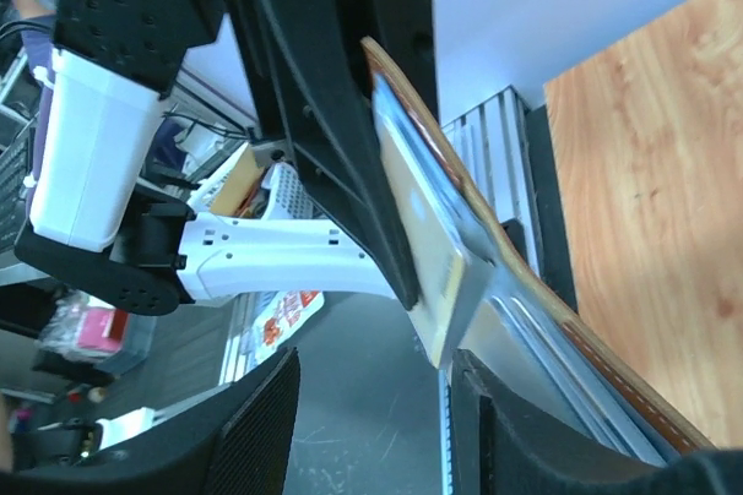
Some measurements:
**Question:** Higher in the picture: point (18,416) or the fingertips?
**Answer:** the fingertips

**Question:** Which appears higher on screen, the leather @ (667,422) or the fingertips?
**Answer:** the fingertips

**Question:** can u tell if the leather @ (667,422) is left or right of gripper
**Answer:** right

